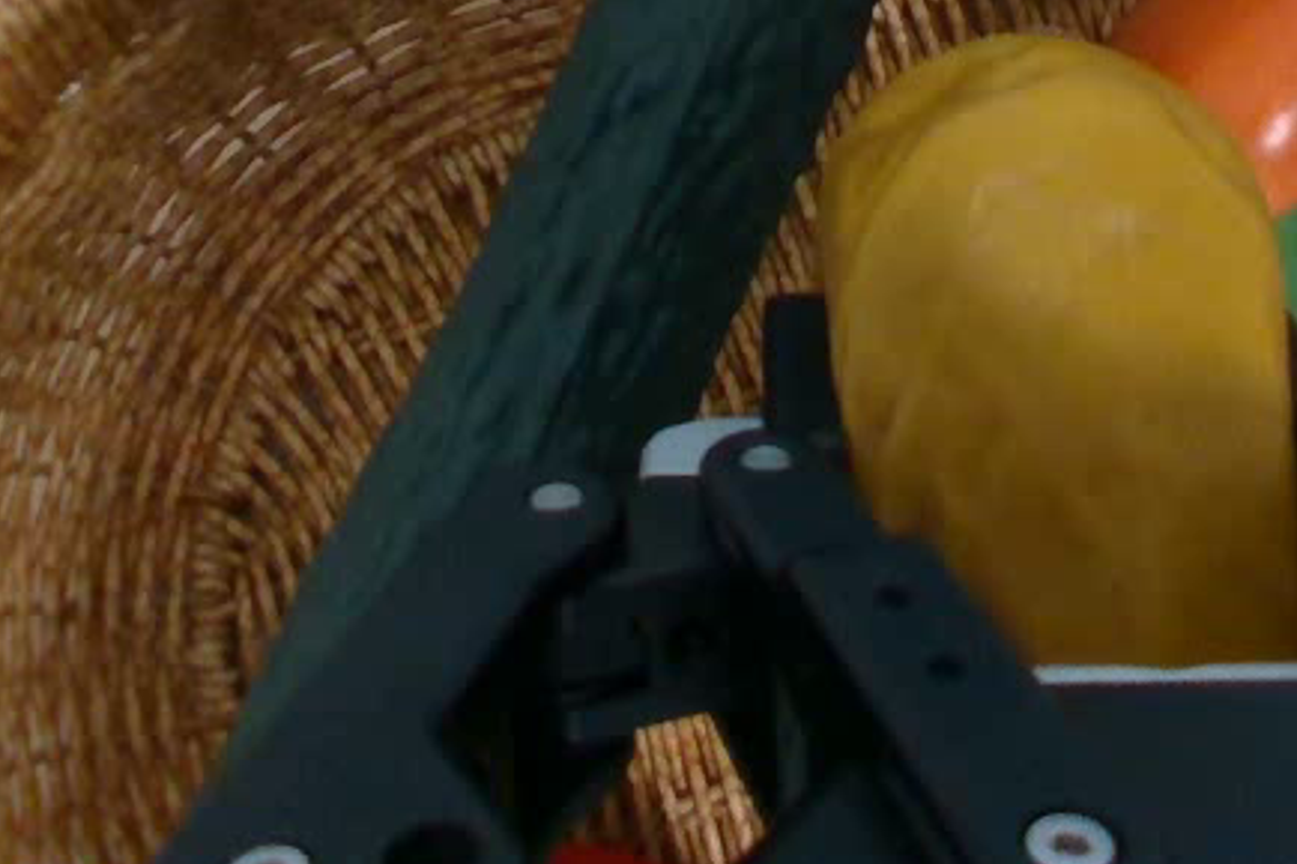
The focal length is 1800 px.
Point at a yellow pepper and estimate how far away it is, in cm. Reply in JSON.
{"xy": [1050, 267], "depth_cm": 16.0}
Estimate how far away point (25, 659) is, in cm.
28.8
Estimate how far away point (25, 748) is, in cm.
28.4
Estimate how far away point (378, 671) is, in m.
0.12
